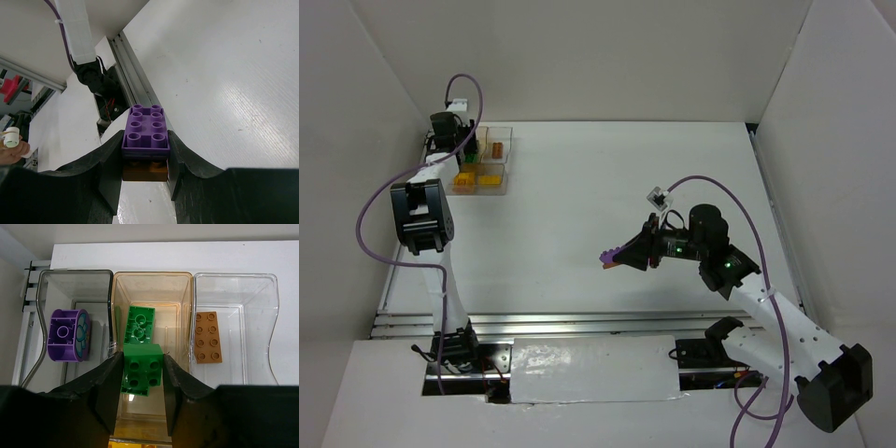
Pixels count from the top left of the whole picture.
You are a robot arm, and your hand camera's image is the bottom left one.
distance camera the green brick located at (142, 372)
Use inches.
5.4 inches.

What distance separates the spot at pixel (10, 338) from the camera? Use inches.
10.6 inches.

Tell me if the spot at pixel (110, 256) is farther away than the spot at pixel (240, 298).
Yes.

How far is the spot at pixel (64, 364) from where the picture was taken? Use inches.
9.2 inches.

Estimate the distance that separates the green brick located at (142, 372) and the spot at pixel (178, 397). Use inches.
2.8 inches.

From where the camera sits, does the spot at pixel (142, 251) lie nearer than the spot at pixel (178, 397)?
No.

